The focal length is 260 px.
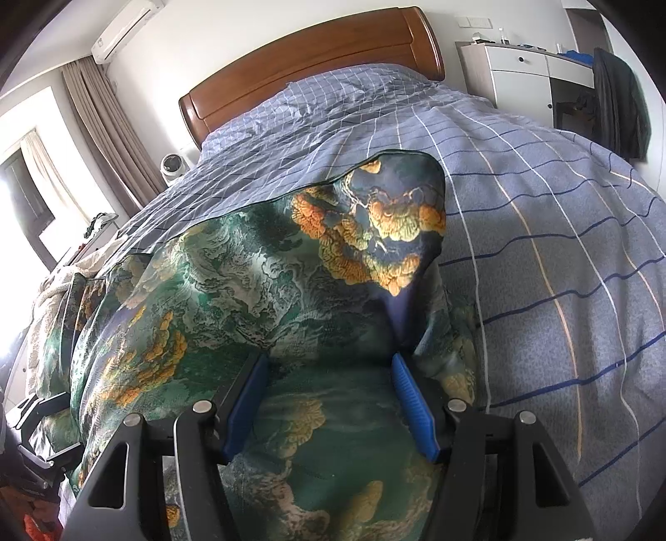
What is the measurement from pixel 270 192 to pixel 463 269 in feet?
0.993

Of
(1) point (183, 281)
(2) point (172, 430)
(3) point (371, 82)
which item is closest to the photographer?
(2) point (172, 430)

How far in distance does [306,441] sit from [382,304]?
0.221 feet

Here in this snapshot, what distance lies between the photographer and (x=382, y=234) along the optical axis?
11.3cm

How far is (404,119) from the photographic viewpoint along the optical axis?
0.449m

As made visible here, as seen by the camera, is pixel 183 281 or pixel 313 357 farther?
pixel 183 281

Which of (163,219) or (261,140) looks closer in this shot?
(163,219)

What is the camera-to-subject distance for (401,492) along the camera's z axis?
0.199 ft

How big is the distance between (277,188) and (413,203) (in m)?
0.305

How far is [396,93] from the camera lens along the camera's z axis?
81.6 cm

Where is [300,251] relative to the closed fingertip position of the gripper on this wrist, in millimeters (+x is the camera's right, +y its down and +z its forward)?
(-15, -56, 2)

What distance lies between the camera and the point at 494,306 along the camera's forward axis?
0.121 meters

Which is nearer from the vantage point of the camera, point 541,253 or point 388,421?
point 388,421

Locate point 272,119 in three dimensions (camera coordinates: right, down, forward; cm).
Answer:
(-29.5, -89.4, 111.6)

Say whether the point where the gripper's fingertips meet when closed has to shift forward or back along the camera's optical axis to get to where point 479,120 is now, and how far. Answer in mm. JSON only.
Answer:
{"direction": "forward", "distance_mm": 167}

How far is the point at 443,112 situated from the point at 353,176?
46.9 cm

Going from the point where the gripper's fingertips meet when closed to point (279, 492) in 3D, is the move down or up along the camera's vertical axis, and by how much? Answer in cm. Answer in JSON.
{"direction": "down", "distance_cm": 3.6}

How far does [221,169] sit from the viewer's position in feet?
2.250

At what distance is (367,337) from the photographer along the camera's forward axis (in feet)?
0.367

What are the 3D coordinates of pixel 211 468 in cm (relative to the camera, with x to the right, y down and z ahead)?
(-3.0, 4.6, 4.8)

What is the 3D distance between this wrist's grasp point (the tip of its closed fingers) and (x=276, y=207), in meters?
0.091

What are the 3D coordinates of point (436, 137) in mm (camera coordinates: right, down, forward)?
(150, -210, 288)

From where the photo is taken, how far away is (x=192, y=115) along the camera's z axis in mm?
1396

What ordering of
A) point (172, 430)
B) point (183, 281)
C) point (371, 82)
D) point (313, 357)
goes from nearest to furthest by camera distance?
point (172, 430)
point (313, 357)
point (183, 281)
point (371, 82)

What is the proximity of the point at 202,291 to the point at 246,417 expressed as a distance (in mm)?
82

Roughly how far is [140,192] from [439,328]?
2551mm

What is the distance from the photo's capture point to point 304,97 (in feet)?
3.399
